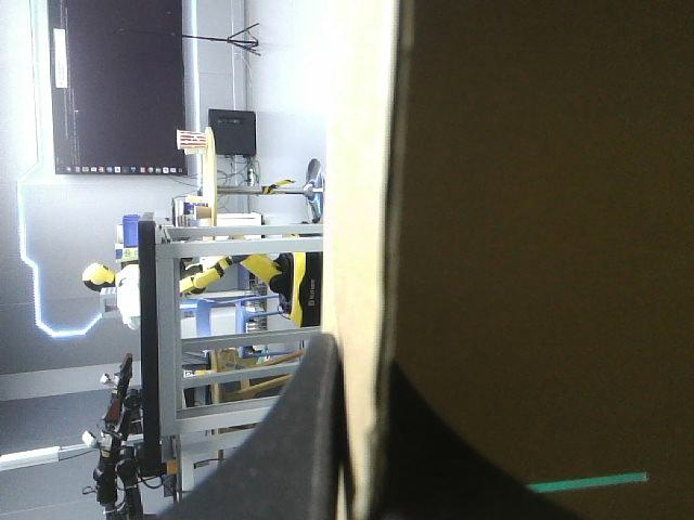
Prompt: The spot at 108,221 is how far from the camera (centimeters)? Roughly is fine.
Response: ~541 cm

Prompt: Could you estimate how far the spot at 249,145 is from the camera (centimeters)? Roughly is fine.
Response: ~546 cm

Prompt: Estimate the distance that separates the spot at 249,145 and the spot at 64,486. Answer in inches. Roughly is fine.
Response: ~132 in

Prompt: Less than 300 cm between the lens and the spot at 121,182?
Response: no

